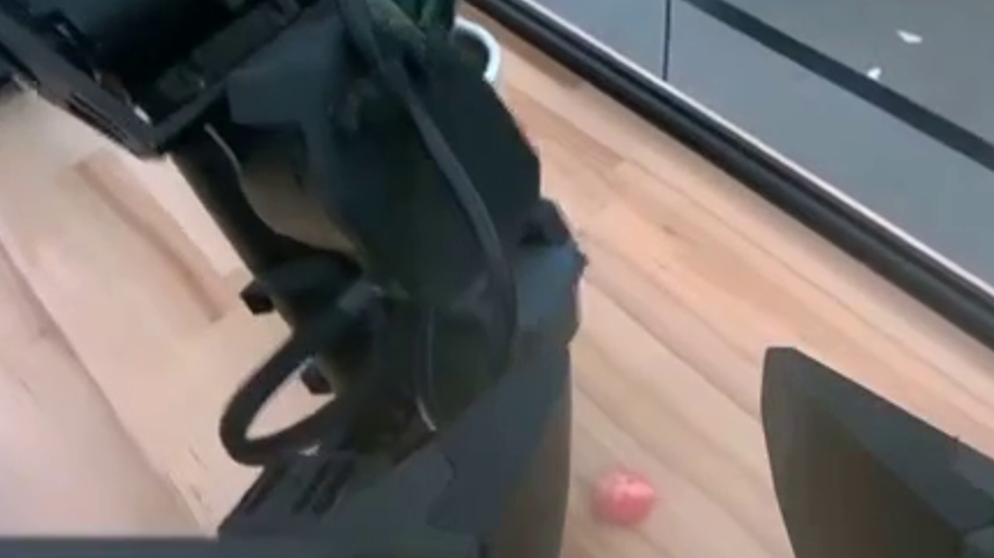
**Sideways and up-down adjustment to point the claw at the red cherry? (in mm) Reply in plain English.**
Correction is 2 mm to the left and 207 mm down.

**From the tips of the fingers, how far forward along the approach axis is the red cherry? (in mm) Reply in plain English.**
Looks like 229 mm.

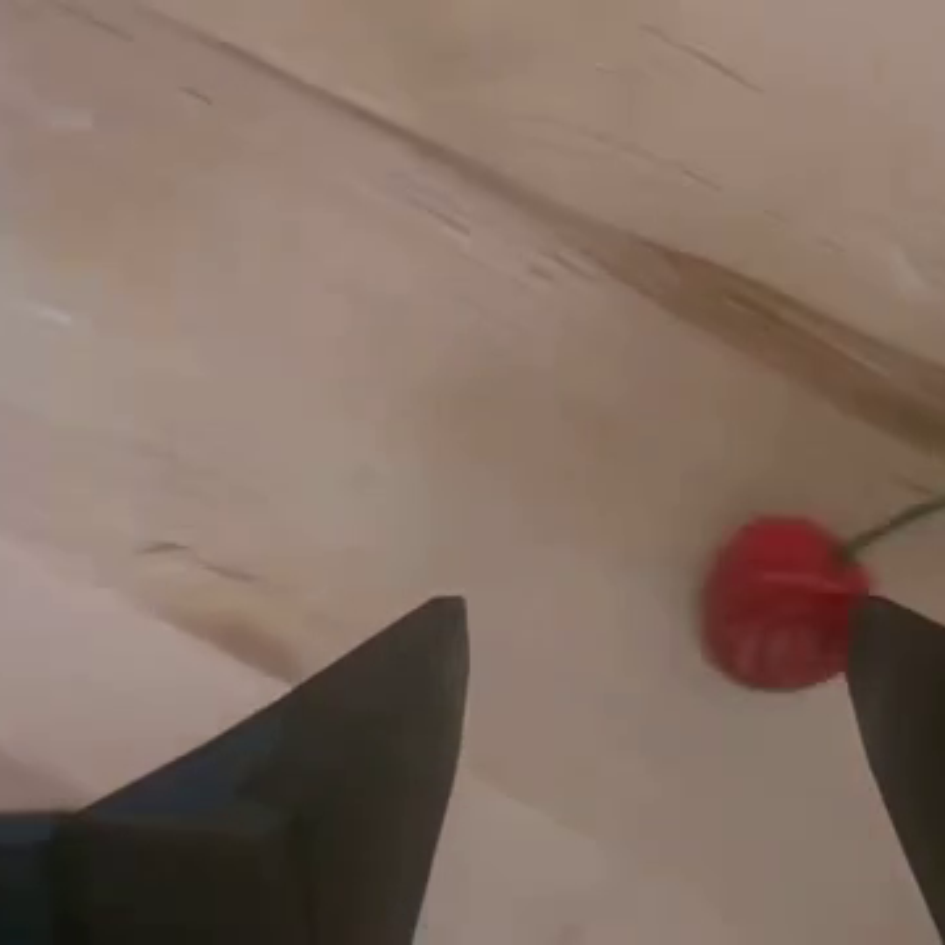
**From the tips of the fingers, how far forward along the approach axis is the red cherry? (in mm) Reply in plain English.**
Looks like 14 mm.

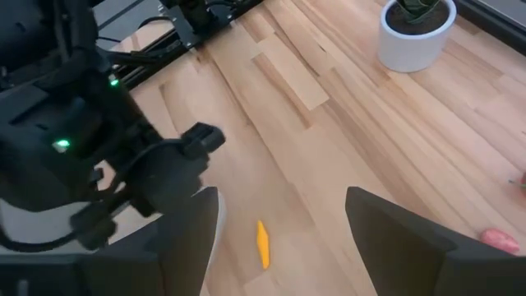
**From the tips of the fingers, how far forward along the approach axis is the red strawberry at (499,239)? (in mm) Reply in plain English.**
Looks like 155 mm.

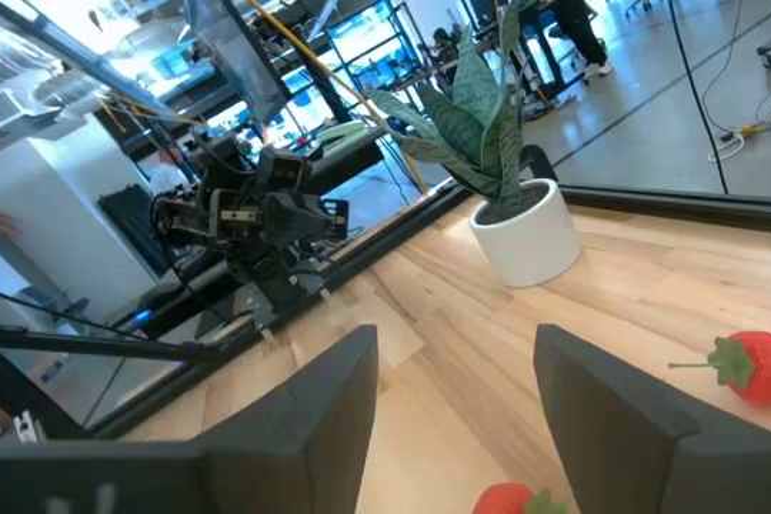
**From the tips of the fingers, how far forward along the approach axis is the red strawberry at (763,370)? (in mm) Reply in plain English.**
Looks like 110 mm.

